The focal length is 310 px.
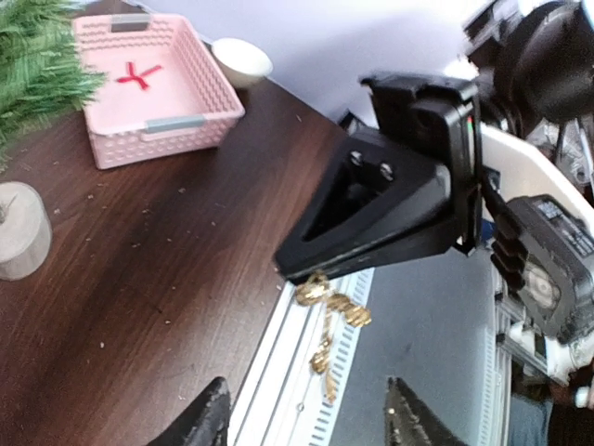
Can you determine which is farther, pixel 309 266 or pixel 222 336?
pixel 222 336

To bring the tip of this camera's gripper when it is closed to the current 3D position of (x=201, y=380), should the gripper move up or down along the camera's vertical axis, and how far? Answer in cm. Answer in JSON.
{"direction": "down", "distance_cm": 10.6}

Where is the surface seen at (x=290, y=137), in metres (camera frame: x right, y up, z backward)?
(-0.028, 0.175, -0.560)

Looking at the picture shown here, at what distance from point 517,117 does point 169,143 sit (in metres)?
0.391

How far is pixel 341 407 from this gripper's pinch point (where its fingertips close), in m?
0.318

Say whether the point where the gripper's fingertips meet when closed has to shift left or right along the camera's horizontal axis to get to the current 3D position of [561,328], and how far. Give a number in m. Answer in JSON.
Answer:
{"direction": "right", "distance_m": 0.088}

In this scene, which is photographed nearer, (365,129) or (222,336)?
(365,129)

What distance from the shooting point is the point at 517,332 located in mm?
633

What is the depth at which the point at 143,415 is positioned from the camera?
0.819ft

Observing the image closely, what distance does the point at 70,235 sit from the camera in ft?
0.961

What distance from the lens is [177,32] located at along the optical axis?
47.9 centimetres

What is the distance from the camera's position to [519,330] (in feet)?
2.098

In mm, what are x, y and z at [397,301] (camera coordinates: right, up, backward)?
(152, -113, -491)

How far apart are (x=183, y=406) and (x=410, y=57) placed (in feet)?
2.327

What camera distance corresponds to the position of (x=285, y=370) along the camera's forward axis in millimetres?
350

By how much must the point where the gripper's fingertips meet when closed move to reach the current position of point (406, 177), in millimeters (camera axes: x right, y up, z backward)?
(40, 76, -29)

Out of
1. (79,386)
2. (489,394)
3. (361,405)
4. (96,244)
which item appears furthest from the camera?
(489,394)

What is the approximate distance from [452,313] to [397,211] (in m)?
0.522

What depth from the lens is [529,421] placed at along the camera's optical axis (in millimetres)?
557

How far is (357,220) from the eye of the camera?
125mm

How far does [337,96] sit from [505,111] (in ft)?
1.944

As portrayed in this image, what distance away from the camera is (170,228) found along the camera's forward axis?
1.198 feet

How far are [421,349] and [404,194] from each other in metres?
0.433

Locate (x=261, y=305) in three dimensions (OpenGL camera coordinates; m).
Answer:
(-0.055, -0.090, -0.378)

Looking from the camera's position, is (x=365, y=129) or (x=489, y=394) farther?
(x=489, y=394)

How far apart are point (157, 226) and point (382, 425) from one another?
1.315 feet

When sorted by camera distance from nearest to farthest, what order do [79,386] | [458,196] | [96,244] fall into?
[458,196] < [79,386] < [96,244]
